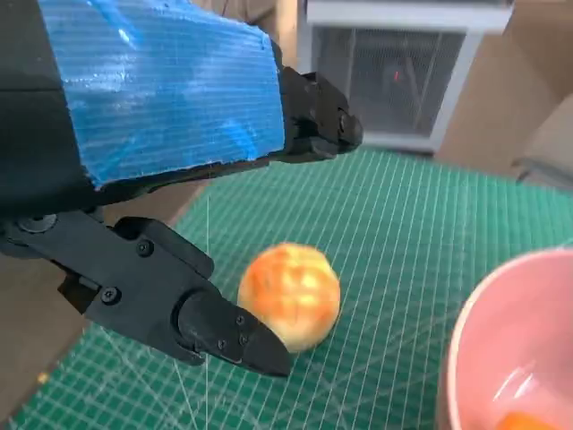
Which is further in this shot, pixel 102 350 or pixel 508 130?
pixel 508 130

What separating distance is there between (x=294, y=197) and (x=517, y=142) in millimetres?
1730

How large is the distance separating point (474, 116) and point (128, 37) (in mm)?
2074

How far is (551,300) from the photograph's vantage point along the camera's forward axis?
0.215m

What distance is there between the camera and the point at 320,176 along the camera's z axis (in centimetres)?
38.5

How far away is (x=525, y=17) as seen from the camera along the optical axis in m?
2.724

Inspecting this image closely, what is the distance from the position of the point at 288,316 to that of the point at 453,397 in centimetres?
10.8

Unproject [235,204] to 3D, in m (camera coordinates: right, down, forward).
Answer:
(-0.050, -0.013, 0.355)

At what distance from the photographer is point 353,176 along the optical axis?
384 millimetres

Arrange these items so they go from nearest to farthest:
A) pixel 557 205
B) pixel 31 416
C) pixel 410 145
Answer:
pixel 31 416
pixel 557 205
pixel 410 145

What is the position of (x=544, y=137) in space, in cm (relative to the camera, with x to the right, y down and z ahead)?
(68.4, -21.0, 91.7)

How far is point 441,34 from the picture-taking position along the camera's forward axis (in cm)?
128.5

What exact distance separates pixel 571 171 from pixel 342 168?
2.371 ft

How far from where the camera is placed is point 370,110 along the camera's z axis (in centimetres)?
156.3

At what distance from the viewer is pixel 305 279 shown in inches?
9.40

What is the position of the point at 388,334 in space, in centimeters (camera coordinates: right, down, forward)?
(7.7, 8.8, 26.2)

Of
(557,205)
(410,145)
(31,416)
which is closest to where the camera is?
(31,416)

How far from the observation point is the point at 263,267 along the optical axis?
25.1 cm

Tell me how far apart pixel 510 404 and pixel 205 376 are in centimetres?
20.0

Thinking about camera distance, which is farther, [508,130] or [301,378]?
[508,130]

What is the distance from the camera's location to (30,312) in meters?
1.105

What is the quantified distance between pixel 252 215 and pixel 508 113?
198.9cm
